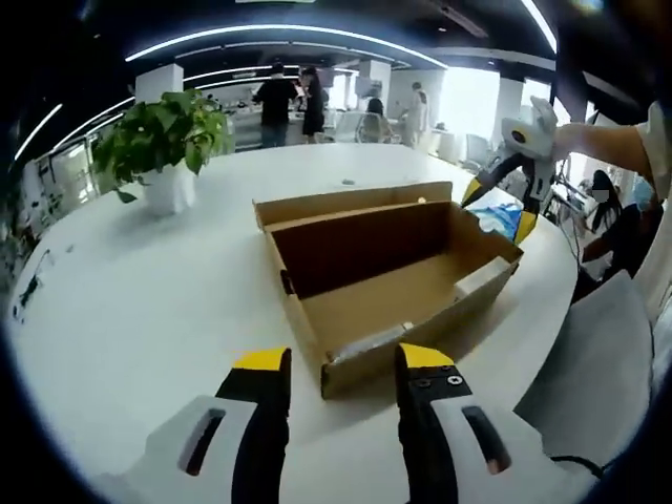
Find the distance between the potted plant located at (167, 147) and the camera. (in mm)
About 305 millimetres
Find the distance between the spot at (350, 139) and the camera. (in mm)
About 2563 millimetres
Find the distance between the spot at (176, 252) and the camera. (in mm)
About 313 millimetres
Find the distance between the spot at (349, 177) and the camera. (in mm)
About 635 millimetres
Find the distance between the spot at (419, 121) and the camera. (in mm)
About 3087 millimetres
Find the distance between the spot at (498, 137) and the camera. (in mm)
About 3380 millimetres
